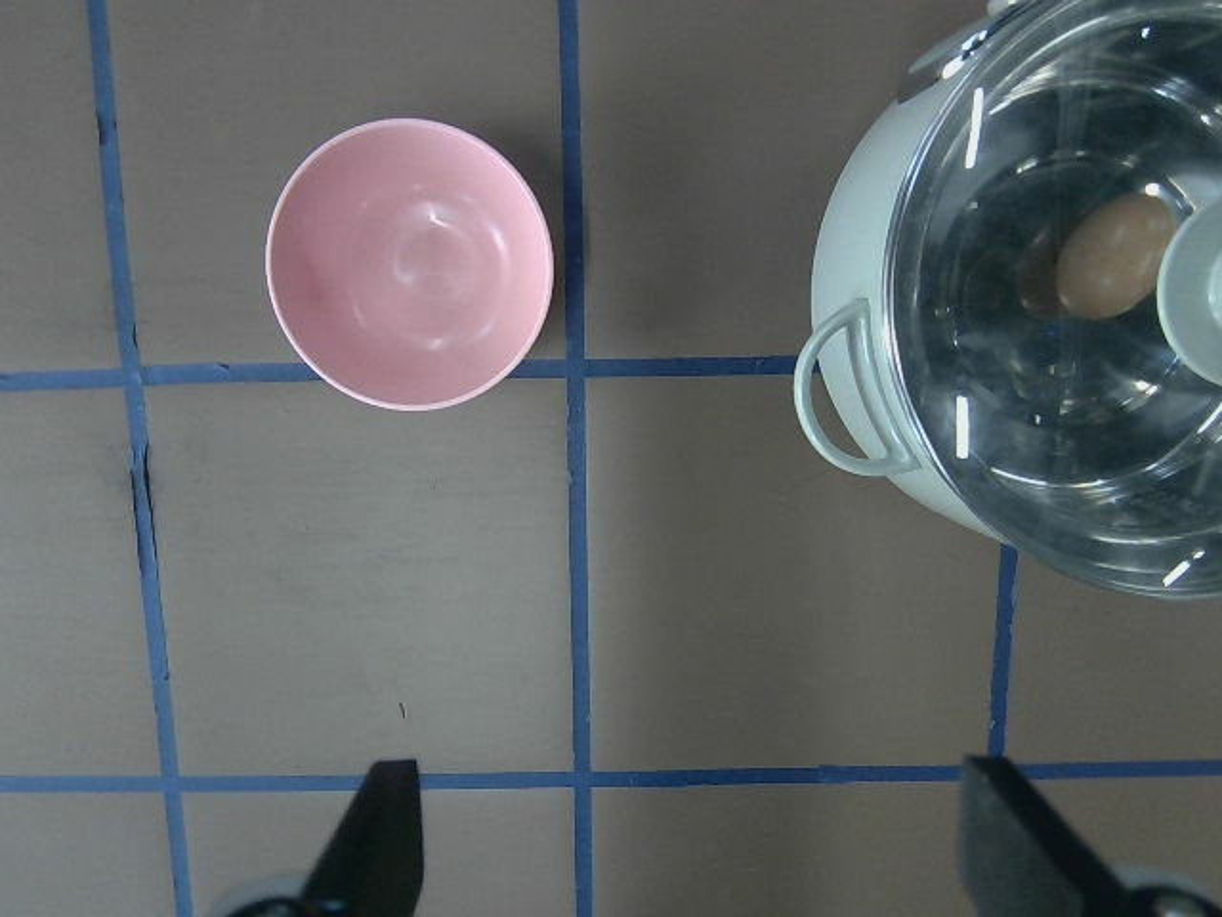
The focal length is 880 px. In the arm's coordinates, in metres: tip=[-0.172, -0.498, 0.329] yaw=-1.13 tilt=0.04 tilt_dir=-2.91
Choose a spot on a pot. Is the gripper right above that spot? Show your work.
Pot: at (1016, 342)
Where the gripper would land: (643, 478)
Error right in the image ≈ 0.180 m
Error up in the image ≈ 0.073 m
Image right, in the arm's axes = (cos(yaw), sin(yaw)) = (cos(-1.13), sin(-1.13)) = (0.427, -0.904)
Image up, in the arm's axes = (-sin(yaw), cos(yaw)) = (0.904, 0.427)
Move = error right · image right + error up · image up = 0.180 · (0.427, -0.904) + 0.073 · (0.904, 0.427) = (0.143, -0.132) m
New position = tip + move = (-0.172, -0.498) + (0.143, -0.132) = (-0.029, -0.630) m
Length of the move = √(0.143² + (-0.132)²) = 0.195 m
Lined up (within 0.02 m)? 0.195 ≥ 0.02, so no
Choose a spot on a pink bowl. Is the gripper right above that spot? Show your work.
Pink bowl: at (409, 247)
Where the gripper would land: (643, 478)
Error right in the image ≈ -0.121 m
Error up in the image ≈ 0.125 m
Image right, in the arm's axes = (cos(yaw), sin(yaw)) = (cos(-1.13), sin(-1.13)) = (0.427, -0.904)
Image up, in the arm's axes = (-sin(yaw), cos(yaw)) = (0.904, 0.427)
Move = error right · image right + error up · image up = -0.121 · (0.427, -0.904) + 0.125 · (0.904, 0.427) = (0.061, 0.163) m
New position = tip + move = (-0.172, -0.498) + (0.061, 0.163) = (-0.111, -0.335) m
Length of the move = √(0.061² + 0.163²) = 0.174 m
Lined up (within 0.02 m)? 0.174 ≥ 0.02, so no
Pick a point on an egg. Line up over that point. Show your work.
Egg: at (1110, 258)
Where the gripper would land: (643, 478)
Error right in the image ≈ 0.209 m
Error up in the image ≈ 0.110 m
Image right, in the arm's axes = (cos(yaw), sin(yaw)) = (cos(-1.13), sin(-1.13)) = (0.427, -0.904)
Image up, in the arm's axes = (-sin(yaw), cos(yaw)) = (0.904, 0.427)
Move = error right · image right + error up · image up = 0.209 · (0.427, -0.904) + 0.110 · (0.904, 0.427) = (0.189, -0.142) m
New position = tip + move = (-0.172, -0.498) + (0.189, -0.142) = (0.017, -0.640) m
Length of the move = √(0.189² + (-0.142)²) = 0.236 m
Lined up to begin with (within 0.02 m)? 0.236 ≥ 0.02, so no
